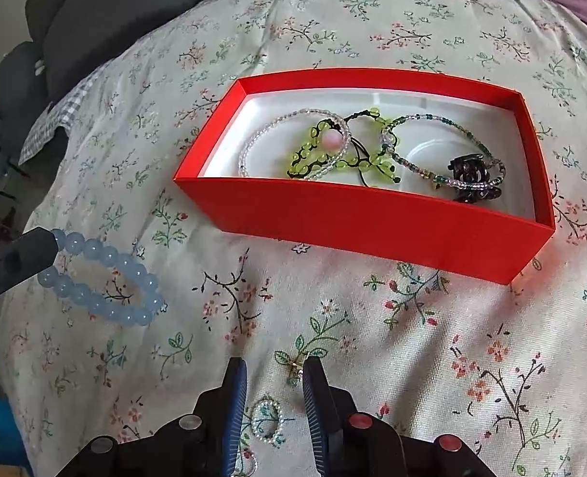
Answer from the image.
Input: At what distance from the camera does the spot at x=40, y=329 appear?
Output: ~21.8 cm
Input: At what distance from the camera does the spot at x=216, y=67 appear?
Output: ~30.8 cm
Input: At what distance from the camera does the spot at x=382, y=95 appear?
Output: ~15.5 cm
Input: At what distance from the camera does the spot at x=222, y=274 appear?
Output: ~17.7 cm
